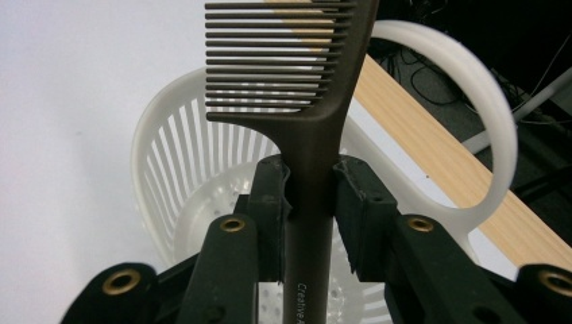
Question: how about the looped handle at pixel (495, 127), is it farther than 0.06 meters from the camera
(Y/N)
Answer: Y

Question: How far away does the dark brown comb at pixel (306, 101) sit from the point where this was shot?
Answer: The camera is separated from the dark brown comb at pixel (306, 101) by 0.084 meters.

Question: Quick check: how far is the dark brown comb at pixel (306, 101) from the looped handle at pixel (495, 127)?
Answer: From the dark brown comb at pixel (306, 101) to the looped handle at pixel (495, 127) it is 0.054 meters.

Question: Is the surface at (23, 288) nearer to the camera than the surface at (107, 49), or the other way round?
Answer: Comparing the surface at (107, 49) with the surface at (23, 288), the nearer to the camera is the surface at (23, 288).

